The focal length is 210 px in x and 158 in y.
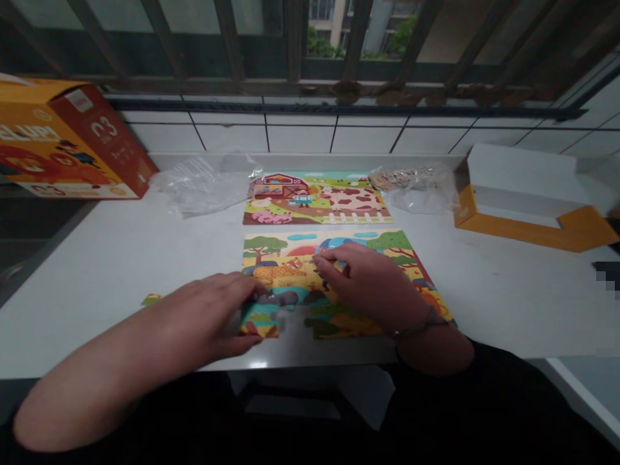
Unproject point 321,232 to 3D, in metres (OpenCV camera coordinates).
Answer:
(0.022, -0.001, 0.401)

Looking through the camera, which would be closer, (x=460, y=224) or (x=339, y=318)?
(x=339, y=318)

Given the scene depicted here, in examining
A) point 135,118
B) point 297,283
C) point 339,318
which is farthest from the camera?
point 135,118

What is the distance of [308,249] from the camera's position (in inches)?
14.62

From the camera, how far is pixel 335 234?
1.316 ft

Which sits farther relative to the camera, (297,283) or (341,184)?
(341,184)

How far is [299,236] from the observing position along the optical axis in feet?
1.286

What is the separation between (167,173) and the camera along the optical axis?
0.380m

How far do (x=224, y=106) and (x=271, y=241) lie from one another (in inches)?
13.90

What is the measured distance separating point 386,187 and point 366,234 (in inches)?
7.32

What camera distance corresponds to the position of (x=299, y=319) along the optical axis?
28.8 centimetres

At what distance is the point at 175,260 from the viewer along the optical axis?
0.341 metres

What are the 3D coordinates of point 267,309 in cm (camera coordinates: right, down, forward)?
(-5.5, 13.0, 25.9)

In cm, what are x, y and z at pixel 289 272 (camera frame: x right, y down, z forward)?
(-3.4, 8.8, 33.7)

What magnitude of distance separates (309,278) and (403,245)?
0.642ft

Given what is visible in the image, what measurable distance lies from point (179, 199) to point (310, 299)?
38.2cm

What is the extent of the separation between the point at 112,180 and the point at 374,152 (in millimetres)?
566

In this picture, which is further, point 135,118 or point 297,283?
point 135,118

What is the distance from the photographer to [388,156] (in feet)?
1.719

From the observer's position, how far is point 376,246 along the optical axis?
15.42 inches

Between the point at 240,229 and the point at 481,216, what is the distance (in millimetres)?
447

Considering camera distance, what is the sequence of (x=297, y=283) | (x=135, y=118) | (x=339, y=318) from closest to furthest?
(x=339, y=318)
(x=297, y=283)
(x=135, y=118)

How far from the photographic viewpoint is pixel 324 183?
0.513 m
